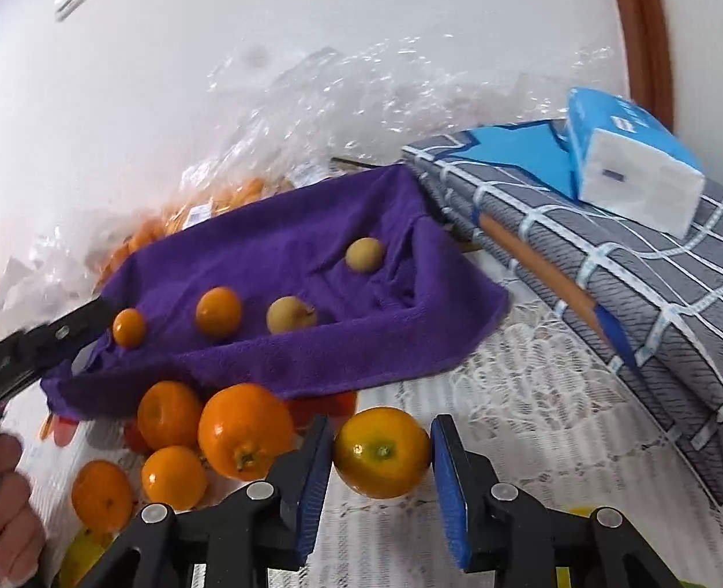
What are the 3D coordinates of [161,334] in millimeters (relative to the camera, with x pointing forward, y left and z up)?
(258, 165, -29)

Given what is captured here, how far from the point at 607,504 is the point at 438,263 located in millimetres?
133

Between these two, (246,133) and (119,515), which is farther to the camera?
(246,133)

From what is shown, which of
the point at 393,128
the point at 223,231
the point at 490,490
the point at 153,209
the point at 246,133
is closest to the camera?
the point at 490,490

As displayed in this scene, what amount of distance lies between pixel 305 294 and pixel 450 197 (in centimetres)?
12.2

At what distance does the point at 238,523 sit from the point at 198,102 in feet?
1.74

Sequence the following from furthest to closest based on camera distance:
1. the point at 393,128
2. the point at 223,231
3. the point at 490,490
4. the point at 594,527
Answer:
the point at 393,128, the point at 223,231, the point at 490,490, the point at 594,527

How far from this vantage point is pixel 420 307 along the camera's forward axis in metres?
0.15

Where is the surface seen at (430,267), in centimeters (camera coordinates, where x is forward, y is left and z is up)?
(17.2, -3.4, 1.3)

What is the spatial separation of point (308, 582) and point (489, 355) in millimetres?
130

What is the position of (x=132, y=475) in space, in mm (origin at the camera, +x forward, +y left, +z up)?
(161, 141, -103)

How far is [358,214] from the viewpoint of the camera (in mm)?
282

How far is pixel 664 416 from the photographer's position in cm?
9.8

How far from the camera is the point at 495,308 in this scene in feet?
0.60

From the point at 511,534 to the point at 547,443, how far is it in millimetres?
76

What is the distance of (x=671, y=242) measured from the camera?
0.544 ft

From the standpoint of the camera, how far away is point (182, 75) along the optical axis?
397 mm

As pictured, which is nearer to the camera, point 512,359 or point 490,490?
point 490,490

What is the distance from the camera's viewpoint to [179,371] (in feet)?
0.56

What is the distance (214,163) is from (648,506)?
1.793 ft

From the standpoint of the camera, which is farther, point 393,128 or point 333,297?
point 393,128

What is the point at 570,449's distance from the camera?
0.11 m

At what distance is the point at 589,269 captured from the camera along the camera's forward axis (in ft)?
0.43
